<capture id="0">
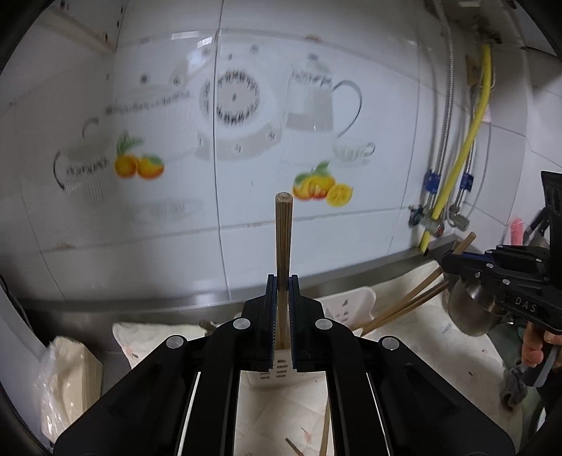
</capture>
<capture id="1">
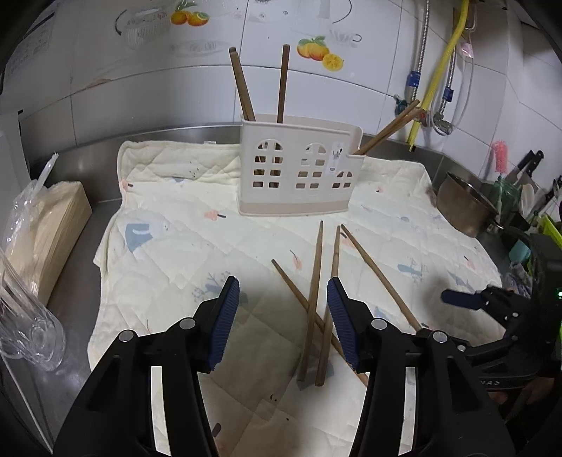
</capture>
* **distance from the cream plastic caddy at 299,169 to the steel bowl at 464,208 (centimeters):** 39.1
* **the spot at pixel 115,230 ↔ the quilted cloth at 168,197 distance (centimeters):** 10.9
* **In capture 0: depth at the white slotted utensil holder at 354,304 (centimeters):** 30.2
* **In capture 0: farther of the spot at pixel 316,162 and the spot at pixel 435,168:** spot at pixel 435,168
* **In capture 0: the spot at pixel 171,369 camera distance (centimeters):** 4.8
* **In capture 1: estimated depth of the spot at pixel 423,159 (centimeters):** 51.5
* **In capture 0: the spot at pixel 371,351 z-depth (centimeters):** 6.4
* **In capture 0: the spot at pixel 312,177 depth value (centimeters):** 28.5
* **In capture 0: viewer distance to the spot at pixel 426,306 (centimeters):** 41.8
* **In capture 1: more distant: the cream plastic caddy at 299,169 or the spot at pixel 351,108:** spot at pixel 351,108
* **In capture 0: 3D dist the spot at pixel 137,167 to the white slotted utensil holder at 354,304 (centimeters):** 34.9
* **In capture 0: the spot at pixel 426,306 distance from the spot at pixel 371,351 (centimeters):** 49.8
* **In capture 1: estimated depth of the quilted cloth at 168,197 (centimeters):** 31.3
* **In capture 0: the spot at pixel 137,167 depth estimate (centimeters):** 20.1
